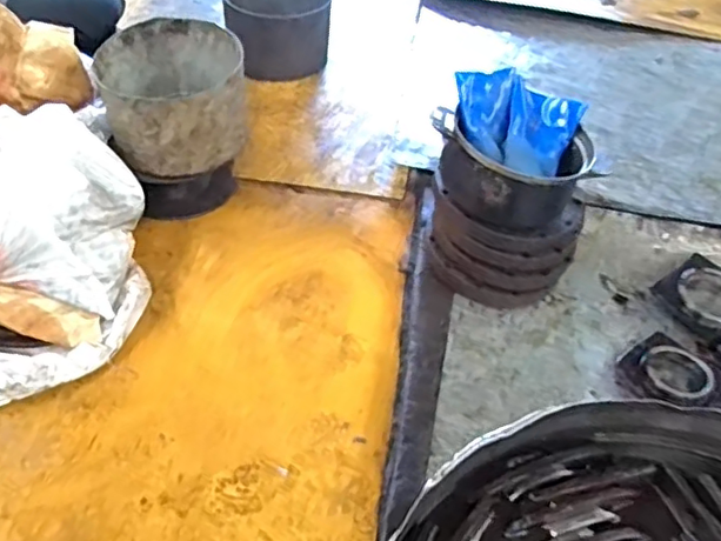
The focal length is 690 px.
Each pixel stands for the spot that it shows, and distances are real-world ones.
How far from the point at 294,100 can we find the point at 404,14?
1.851 ft

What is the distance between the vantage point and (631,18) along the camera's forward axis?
7.006 feet

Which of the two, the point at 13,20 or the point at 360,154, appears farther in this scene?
the point at 360,154

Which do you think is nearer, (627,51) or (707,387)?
(707,387)

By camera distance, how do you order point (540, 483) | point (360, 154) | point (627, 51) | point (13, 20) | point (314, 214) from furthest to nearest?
point (627, 51)
point (360, 154)
point (314, 214)
point (13, 20)
point (540, 483)

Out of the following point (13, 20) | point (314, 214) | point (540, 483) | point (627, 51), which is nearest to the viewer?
point (540, 483)

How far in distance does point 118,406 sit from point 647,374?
0.867 metres

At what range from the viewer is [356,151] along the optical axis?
1.585 meters

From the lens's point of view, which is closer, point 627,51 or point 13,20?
point 13,20

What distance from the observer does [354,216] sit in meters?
1.434

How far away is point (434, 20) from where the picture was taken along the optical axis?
2038 millimetres

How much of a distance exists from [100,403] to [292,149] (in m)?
0.750

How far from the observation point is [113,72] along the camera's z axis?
4.435 ft

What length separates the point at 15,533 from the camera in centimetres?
91.0

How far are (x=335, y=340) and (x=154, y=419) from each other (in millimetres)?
335

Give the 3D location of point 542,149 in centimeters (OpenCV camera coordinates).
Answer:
(30.4, -20.3, 118.3)

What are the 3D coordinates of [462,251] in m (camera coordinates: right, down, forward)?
(0.171, -0.033, 1.181)

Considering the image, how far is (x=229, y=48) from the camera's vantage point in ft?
4.533

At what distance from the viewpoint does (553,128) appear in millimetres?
1191

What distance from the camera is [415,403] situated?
1078 mm

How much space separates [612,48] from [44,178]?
1.590 metres

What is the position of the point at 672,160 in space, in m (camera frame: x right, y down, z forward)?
(0.711, -0.253, 1.645)

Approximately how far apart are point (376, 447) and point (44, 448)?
50.4 centimetres
